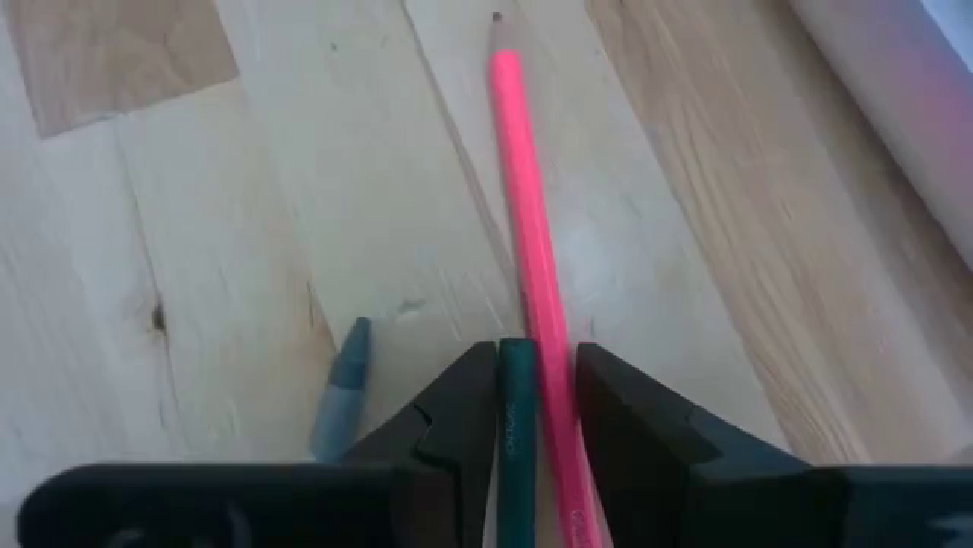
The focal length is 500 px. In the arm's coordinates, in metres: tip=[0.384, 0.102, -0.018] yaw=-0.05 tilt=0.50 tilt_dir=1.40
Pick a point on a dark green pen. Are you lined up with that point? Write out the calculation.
Dark green pen: at (517, 410)
Where the gripper would land: (535, 362)
Error right in the image: about -0.004 m
Error up in the image: about -0.010 m
Image right, in the arm's axes = (cos(yaw), sin(yaw)) = (cos(-0.05), sin(-0.05)) = (0.999, -0.050)
Image up, in the arm's axes = (-sin(yaw), cos(yaw)) = (0.050, 0.999)
Move = error right * image right + error up * image up = -0.004 * (0.999, -0.050) + (-0.010) * (0.050, 0.999) = (-0.004, -0.010) m
New position = tip + move = (0.384, 0.102) + (-0.004, -0.010) = (0.380, 0.092) m
Distance to move = sqrt((-0.004)^2 + (-0.010)^2) = 0.011 m
Lined up (within 0.02 m)? 0.011 < 0.02, so yes
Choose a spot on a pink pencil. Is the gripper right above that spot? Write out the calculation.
Pink pencil: at (529, 242)
Where the gripper would land: (535, 362)
Error right in the image: about -0.001 m
Error up in the image: about 0.026 m
Image right, in the arm's axes = (cos(yaw), sin(yaw)) = (cos(-0.05), sin(-0.05)) = (0.999, -0.050)
Image up, in the arm's axes = (-sin(yaw), cos(yaw)) = (0.050, 0.999)
Move = error right * image right + error up * image up = -0.001 * (0.999, -0.050) + 0.026 * (0.050, 0.999) = (0.000, 0.026) m
New position = tip + move = (0.384, 0.102) + (0.000, 0.026) = (0.384, 0.128) m
Distance to move = sqrt(0.000^2 + 0.026^2) = 0.026 m
Lined up (within 0.02 m)? 0.026 >= 0.02, so no
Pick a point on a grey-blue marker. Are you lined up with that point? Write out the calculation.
Grey-blue marker: at (342, 387)
Where the gripper would land: (535, 362)
Error right in the image: about -0.041 m
Error up in the image: about -0.006 m
Image right, in the arm's axes = (cos(yaw), sin(yaw)) = (cos(-0.05), sin(-0.05)) = (0.999, -0.050)
Image up, in the arm's axes = (-sin(yaw), cos(yaw)) = (0.050, 0.999)
Move = error right * image right + error up * image up = -0.041 * (0.999, -0.050) + (-0.006) * (0.050, 0.999) = (-0.041, -0.004) m
New position = tip + move = (0.384, 0.102) + (-0.041, -0.004) = (0.343, 0.098) m
Distance to move = sqrt((-0.041)^2 + (-0.004)^2) = 0.041 m
Lined up (within 0.02 m)? 0.041 >= 0.02, so no
